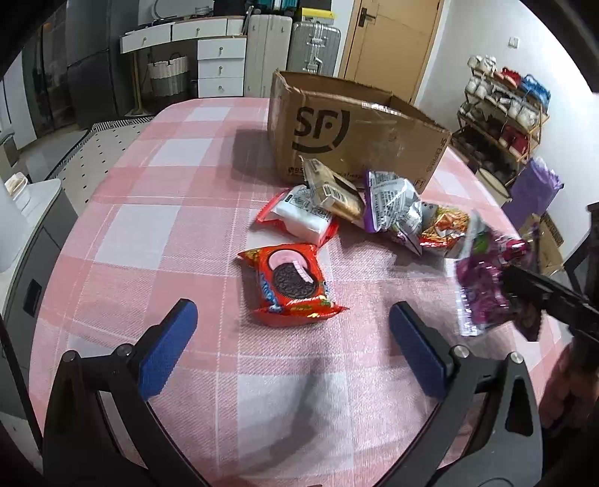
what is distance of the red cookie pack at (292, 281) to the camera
approximately 18.6 cm
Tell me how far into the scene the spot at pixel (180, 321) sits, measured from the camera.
approximately 8.9 cm
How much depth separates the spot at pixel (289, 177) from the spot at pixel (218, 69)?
approximately 134.1 cm
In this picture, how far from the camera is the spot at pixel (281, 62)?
approximately 167.8 cm
